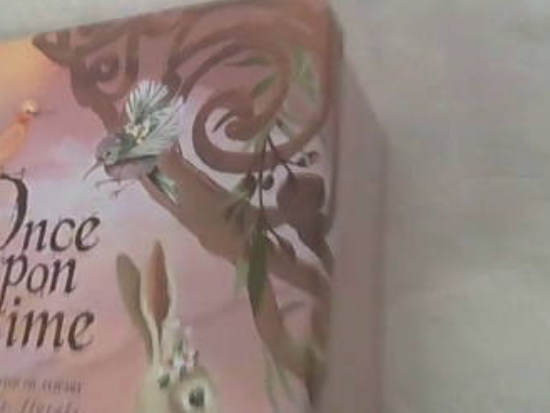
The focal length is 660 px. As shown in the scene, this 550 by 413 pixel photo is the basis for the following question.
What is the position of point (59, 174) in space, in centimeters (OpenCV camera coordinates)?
(-6.8, -1.0, 20.4)

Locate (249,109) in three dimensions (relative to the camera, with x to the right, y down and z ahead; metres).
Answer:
(-0.007, -0.028, 0.185)

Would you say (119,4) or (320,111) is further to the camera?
(119,4)

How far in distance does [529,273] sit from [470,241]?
0.022m

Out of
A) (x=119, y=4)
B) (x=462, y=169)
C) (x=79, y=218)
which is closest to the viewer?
(x=79, y=218)

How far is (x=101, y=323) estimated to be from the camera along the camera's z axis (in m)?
0.180

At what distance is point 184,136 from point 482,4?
149mm

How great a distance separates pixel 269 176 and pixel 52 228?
0.071 m

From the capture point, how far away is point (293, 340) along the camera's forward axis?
15.8 cm

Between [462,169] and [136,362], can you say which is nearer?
[136,362]

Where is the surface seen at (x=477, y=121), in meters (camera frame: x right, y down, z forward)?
(0.077, -0.033, 0.251)

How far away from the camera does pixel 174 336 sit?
170 millimetres

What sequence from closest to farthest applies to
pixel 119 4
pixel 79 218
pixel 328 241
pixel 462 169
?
pixel 328 241 → pixel 79 218 → pixel 462 169 → pixel 119 4

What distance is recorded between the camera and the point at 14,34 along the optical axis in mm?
368

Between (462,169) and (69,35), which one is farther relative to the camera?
(462,169)

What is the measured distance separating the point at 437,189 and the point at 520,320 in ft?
0.177

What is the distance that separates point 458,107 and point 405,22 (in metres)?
0.048

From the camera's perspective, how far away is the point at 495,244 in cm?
23.3

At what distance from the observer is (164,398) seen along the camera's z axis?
0.542ft

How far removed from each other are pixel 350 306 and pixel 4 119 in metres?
0.132

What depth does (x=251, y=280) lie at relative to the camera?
6.59 inches

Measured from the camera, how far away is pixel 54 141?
0.685 ft

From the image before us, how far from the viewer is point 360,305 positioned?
20.2 cm
